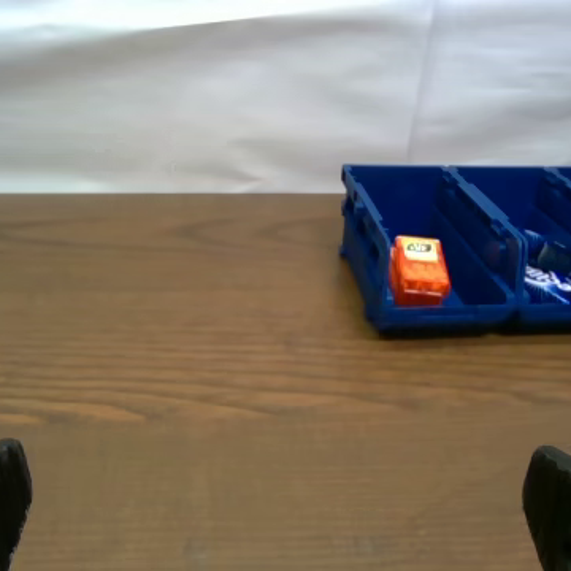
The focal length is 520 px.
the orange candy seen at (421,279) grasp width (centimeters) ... 4.1
